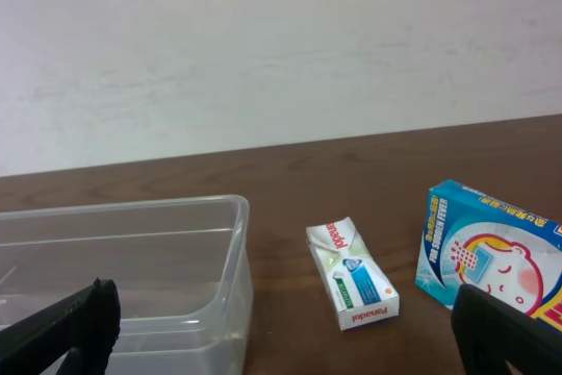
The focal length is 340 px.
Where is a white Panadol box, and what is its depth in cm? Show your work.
Location: (363, 295)
Edge pixels: (324, 282), (374, 262)
Span in pixels = sqrt((374 - 324)^2 + (282 - 262)^2) = 54 px
True span ≈ 4.7 cm
Depth = focal length * true span / span in pixels = 340 * 4.7 / 54 = 29.6 cm
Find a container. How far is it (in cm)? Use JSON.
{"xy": [159, 245], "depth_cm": 31.8}
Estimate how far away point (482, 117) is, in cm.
60.1
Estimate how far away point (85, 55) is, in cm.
52.7
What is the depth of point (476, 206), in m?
0.236
